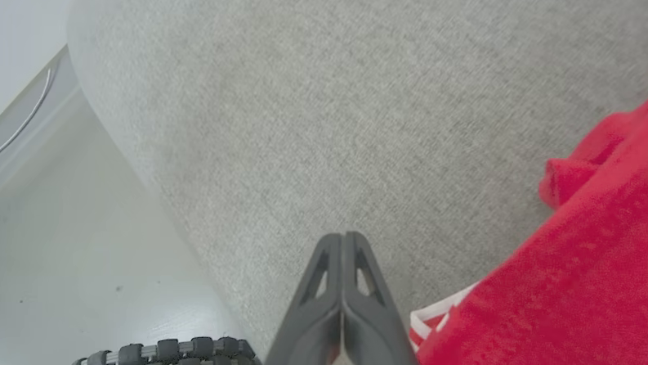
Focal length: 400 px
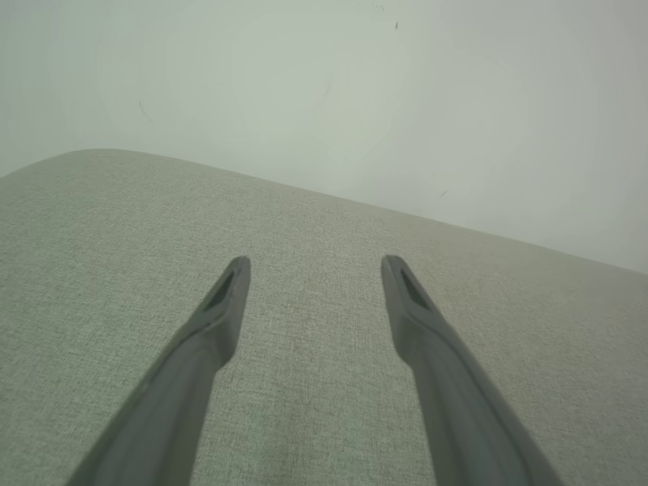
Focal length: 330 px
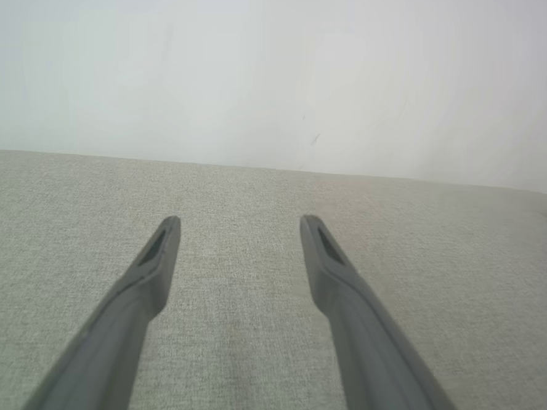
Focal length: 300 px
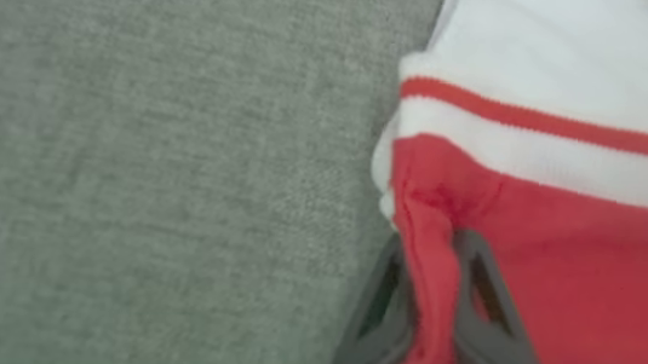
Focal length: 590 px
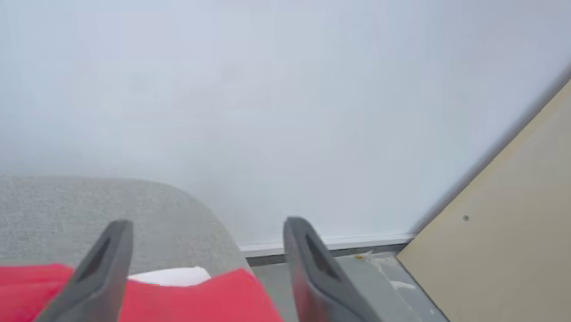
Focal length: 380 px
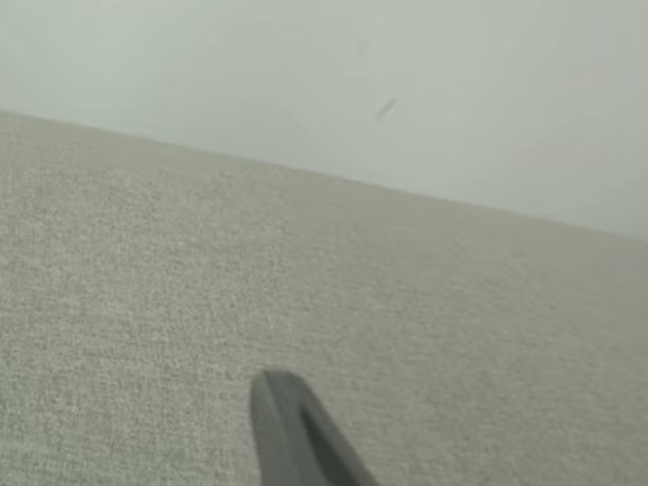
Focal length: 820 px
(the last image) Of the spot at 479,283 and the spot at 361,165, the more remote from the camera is the spot at 361,165.
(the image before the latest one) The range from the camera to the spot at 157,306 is 19.1 centimeters.
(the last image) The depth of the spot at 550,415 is 28.2 centimeters.
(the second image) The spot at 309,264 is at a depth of 29.1 centimeters.
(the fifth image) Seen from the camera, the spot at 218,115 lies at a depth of 48.4 centimeters.
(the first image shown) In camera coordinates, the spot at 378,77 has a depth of 18.5 centimeters.
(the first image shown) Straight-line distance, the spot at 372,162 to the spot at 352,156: 1.0 centimeters.
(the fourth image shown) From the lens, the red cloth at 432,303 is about 7.9 centimeters away.
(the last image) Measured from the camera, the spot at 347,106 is 60.3 centimeters away.
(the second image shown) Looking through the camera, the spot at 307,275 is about 27.9 centimeters away.
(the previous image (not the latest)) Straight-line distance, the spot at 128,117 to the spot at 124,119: 0.5 centimeters.
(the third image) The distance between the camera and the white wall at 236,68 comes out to 46.7 centimeters.
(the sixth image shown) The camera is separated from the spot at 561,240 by 45.7 centimeters.
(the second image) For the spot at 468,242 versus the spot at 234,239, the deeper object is the spot at 468,242.
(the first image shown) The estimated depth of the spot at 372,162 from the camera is 16.8 centimeters.
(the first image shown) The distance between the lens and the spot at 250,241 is 17.8 centimeters.
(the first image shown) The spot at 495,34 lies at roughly 16.3 centimeters from the camera.
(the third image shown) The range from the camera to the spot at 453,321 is 21.3 centimeters.
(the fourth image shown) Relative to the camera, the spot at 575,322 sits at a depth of 9.7 centimeters.
